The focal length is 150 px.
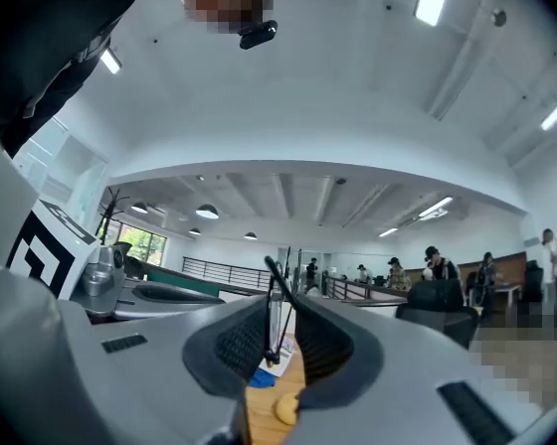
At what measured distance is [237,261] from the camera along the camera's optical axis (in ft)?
19.208

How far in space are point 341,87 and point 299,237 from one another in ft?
15.562

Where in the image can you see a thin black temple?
(268,324)

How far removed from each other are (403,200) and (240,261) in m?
5.967

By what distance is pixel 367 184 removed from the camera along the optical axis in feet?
11.245

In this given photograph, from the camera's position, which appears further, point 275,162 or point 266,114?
point 266,114

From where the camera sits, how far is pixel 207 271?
589.1cm

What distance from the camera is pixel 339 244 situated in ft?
17.063

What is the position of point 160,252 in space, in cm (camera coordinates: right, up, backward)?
(-486.3, -123.5, -530.3)

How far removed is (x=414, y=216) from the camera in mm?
3347

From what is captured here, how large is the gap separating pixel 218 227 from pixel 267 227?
6.955 ft

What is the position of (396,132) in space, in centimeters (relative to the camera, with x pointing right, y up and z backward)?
(133.4, 103.8, -129.5)

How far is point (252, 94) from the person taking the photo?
5.778ft

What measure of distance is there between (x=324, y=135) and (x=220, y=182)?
370.3cm

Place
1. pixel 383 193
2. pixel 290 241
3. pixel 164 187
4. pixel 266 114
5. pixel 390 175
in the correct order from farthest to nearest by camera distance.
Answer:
pixel 290 241, pixel 164 187, pixel 383 193, pixel 266 114, pixel 390 175

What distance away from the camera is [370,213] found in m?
4.370

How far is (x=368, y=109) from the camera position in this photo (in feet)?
4.716

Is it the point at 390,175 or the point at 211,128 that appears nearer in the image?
the point at 390,175
